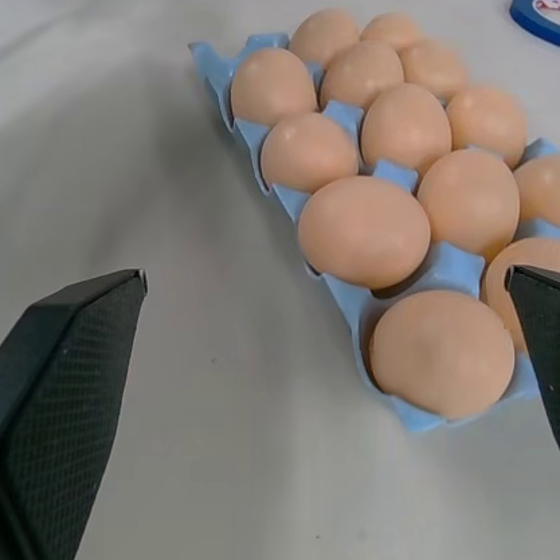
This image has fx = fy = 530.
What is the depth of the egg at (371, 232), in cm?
18.2
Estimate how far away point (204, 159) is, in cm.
26.2
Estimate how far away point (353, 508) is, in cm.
15.3
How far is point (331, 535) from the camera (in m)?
0.15
